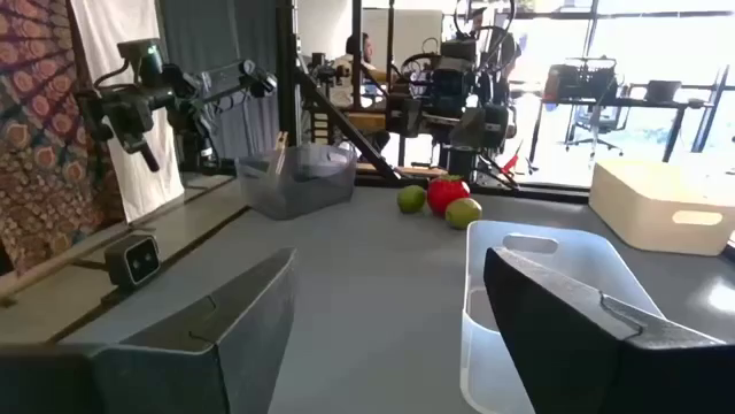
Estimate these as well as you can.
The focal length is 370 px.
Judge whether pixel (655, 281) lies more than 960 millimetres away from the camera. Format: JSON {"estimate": false}
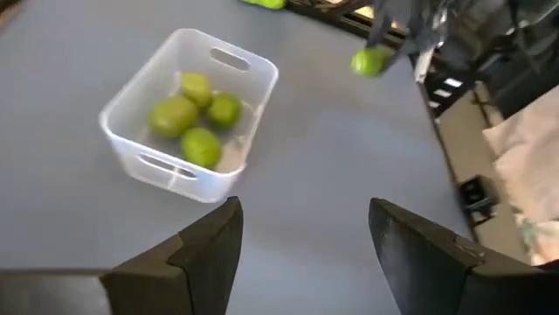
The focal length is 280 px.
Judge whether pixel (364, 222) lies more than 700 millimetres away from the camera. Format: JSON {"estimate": false}
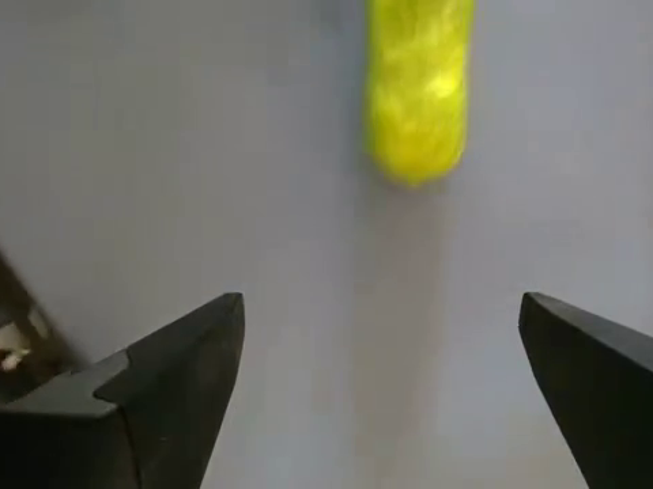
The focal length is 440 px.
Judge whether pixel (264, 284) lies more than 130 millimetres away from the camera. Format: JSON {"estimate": true}
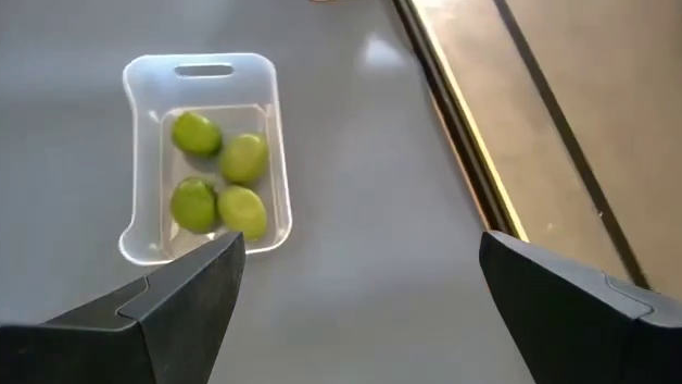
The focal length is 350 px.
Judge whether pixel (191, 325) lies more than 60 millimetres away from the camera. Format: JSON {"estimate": true}
